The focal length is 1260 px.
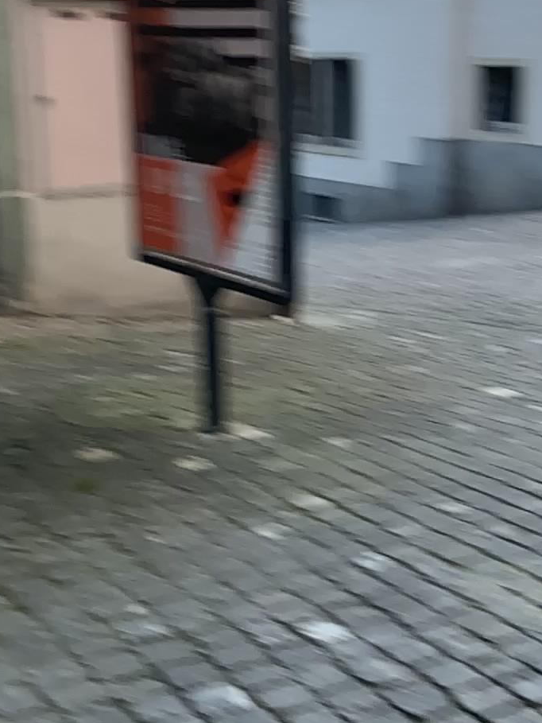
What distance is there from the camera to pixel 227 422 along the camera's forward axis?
4244mm

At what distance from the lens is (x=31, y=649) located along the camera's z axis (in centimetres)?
258

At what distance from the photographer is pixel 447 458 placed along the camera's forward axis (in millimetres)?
3944

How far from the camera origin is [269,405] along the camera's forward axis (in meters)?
4.51

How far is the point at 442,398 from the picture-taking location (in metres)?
4.69

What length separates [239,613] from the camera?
276cm

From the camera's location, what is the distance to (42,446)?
153 inches

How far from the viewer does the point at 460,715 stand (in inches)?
93.0
